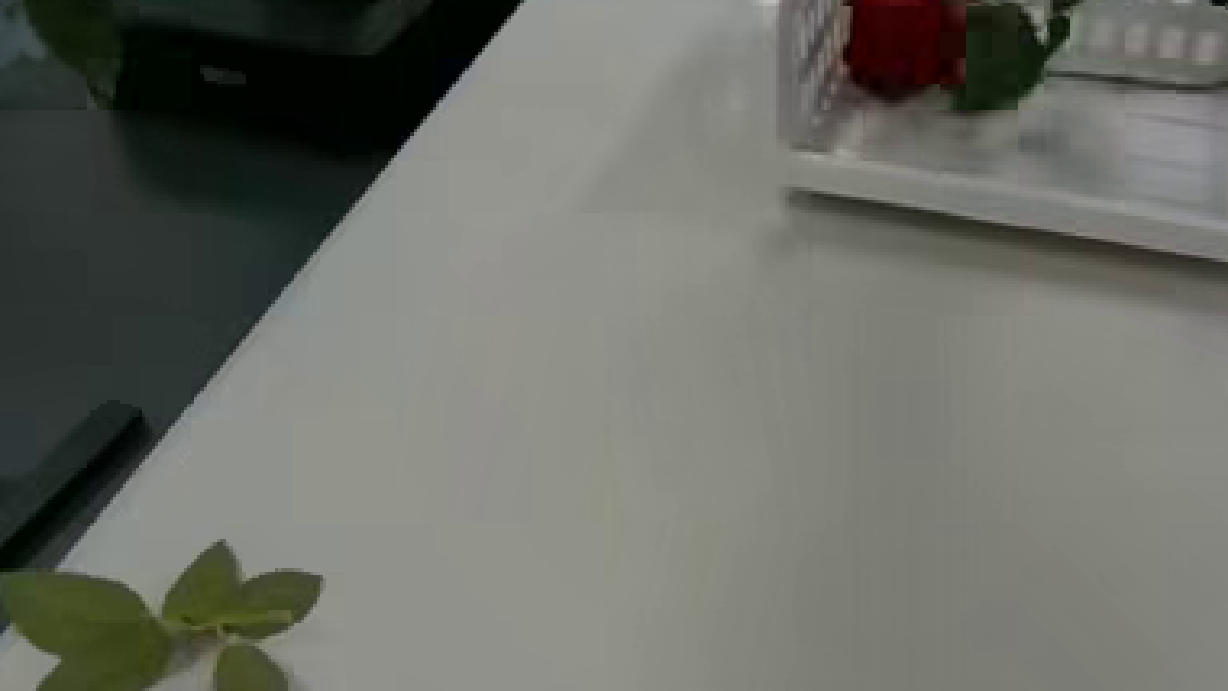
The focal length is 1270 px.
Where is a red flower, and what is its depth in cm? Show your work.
Pixel: (896, 40)
Edges: (852, 26), (964, 40)
Apparent size = √((964 - 852)² + (40 - 26)²) = 113 px
Physical size ≈ 7.9 cm
Distance = focal length × physical size / apparent size = 1270 × 7.9 / 113 = 88.8 cm
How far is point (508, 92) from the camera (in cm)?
88.5
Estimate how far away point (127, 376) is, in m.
1.795
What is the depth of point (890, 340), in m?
0.708
